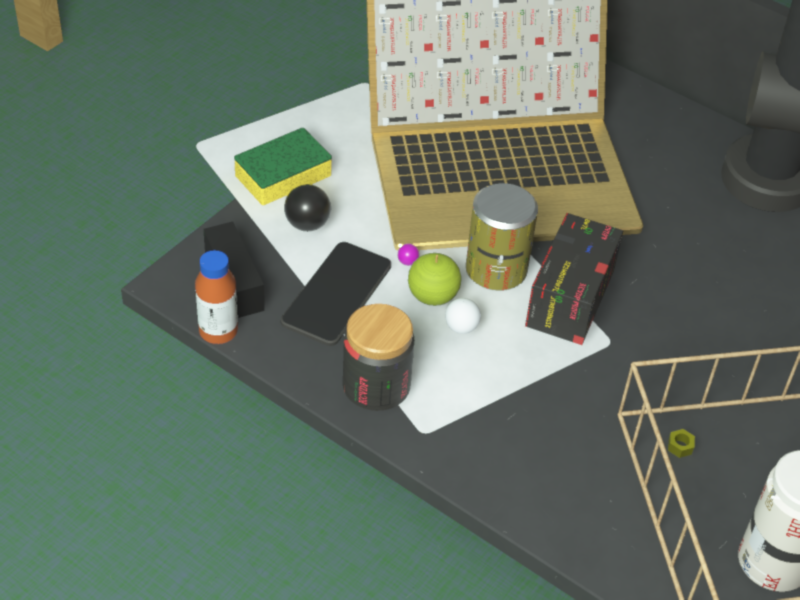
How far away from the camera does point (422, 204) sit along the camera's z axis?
1.742 metres

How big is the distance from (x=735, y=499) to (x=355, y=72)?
1.743 metres

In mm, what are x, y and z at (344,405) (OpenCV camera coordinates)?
(-60, 114, 1542)

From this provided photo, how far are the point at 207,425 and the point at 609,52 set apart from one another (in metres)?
0.911

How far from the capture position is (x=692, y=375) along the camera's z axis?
1.595 m

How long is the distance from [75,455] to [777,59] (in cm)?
128.4

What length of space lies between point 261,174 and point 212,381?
0.780m

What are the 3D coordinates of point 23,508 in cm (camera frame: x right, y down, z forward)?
(-59.4, 32.9, 224.5)

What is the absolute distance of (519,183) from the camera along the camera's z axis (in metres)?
1.774

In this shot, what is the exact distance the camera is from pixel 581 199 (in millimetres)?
1762

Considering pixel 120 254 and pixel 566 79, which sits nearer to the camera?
pixel 566 79

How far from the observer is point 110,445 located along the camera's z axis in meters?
2.336

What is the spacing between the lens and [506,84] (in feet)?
6.006

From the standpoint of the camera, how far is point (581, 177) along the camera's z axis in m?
1.788

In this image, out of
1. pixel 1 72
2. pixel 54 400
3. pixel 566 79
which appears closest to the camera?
pixel 566 79

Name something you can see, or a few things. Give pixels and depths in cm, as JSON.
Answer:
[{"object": "block", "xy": [238, 267], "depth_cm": 161.1}, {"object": "sponge", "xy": [282, 165], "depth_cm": 174.3}]

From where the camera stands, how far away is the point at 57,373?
2432mm

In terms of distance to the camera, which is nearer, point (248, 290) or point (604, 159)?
point (248, 290)
